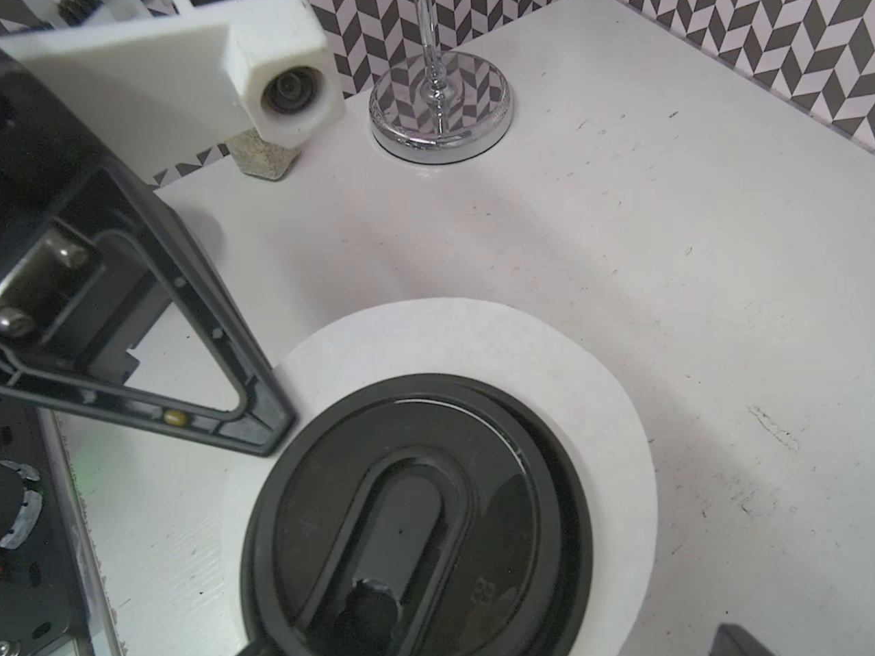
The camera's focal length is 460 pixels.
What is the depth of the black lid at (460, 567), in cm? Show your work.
Actual size ≈ 8.8 cm
Endpoints: (242, 567), (590, 567)
Apparent size = 590 - 242 = 348 px
Depth = focal length × actual size / apparent size = 460 × 8.8 / 348 = 11.6 cm
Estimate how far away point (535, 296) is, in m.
0.38
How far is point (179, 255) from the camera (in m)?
0.13
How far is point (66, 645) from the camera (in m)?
0.28
